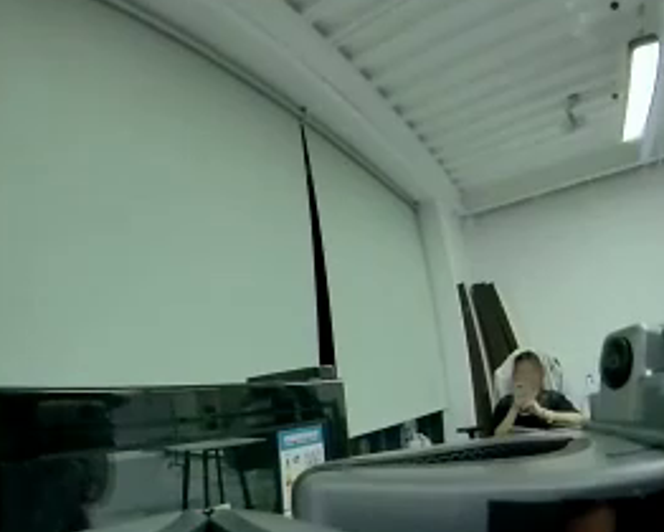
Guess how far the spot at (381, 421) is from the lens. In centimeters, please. About 216.9 cm.
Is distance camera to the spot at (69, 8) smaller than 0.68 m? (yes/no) No.
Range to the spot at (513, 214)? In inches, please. About 172.0 in.
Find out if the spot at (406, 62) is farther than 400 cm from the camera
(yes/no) No.
